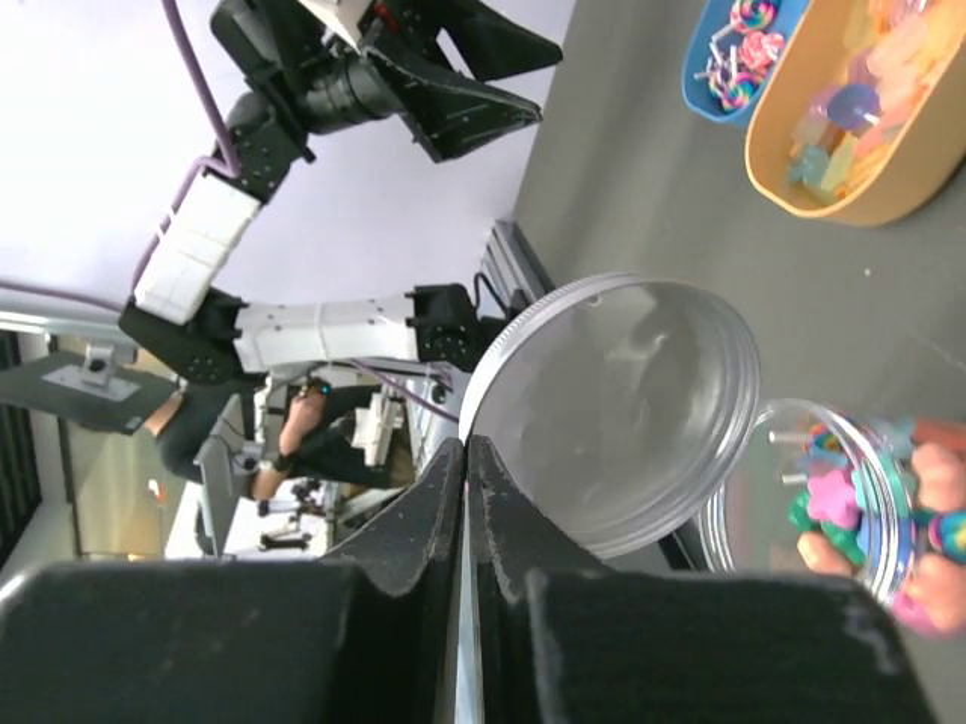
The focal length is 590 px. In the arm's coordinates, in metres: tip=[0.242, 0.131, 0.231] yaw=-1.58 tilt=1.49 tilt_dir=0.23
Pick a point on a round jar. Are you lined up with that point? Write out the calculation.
Round jar: at (803, 441)
Spot straight below the gripper: (729, 475)
Gap right in the picture ≈ -0.046 m (measured parallel to the ground, though from here the point appears right of the landing spot)
Gap up in the picture ≈ 0.035 m
Picture right, in the arm's axes = (cos(yaw), sin(yaw)) = (cos(-1.58), sin(-1.58)) = (-0.009, -1.000)
Picture up, in the arm's axes = (-sin(yaw), cos(yaw)) = (1.000, -0.009)
Move = gap right · picture right + gap up · picture up = -0.046 · (-0.009, -1.000) + 0.035 · (1.000, -0.009) = (0.035, 0.046) m
Target = tip + move = (0.242, 0.131) + (0.035, 0.046) = (0.277, 0.177) m
Length of the move = √(0.035² + 0.046²) = 0.058 m
Lined up (within 0.02 m)? 0.058 ≥ 0.02, so no
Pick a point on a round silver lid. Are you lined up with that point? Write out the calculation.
Round silver lid: at (612, 398)
Spot straight below the gripper: (729, 475)
Gap right in the picture ≈ 0.002 m
Gap up in the picture ≈ 0.018 m
Picture right, in the arm's axes = (cos(yaw), sin(yaw)) = (cos(-1.58), sin(-1.58)) = (-0.009, -1.000)
Picture up, in the arm's axes = (-sin(yaw), cos(yaw)) = (1.000, -0.009)
Move = gap right · picture right + gap up · picture up = 0.002 · (-0.009, -1.000) + 0.018 · (1.000, -0.009) = (0.018, -0.002) m
Target = tip + move = (0.242, 0.131) + (0.018, -0.002) = (0.260, 0.129) m
Length of the move = √(0.018² + (-0.002)²) = 0.018 m
Lined up (within 0.02 m)? 0.018 < 0.02, so yes
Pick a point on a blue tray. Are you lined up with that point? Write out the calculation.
Blue tray: at (699, 98)
Spot straight below the gripper: (729, 475)
Gap right in the picture ≈ -0.078 m
Gap up in the picture ≈ 0.288 m
Picture right, in the arm's axes = (cos(yaw), sin(yaw)) = (cos(-1.58), sin(-1.58)) = (-0.009, -1.000)
Picture up, in the arm's axes = (-sin(yaw), cos(yaw)) = (1.000, -0.009)
Move = gap right · picture right + gap up · picture up = -0.078 · (-0.009, -1.000) + 0.288 · (1.000, -0.009) = (0.289, 0.075) m
Target = tip + move = (0.242, 0.131) + (0.289, 0.075) = (0.531, 0.206) m
Length of the move = √(0.289² + 0.075²) = 0.299 m
Lined up (within 0.02 m)? 0.299 ≥ 0.02, so no
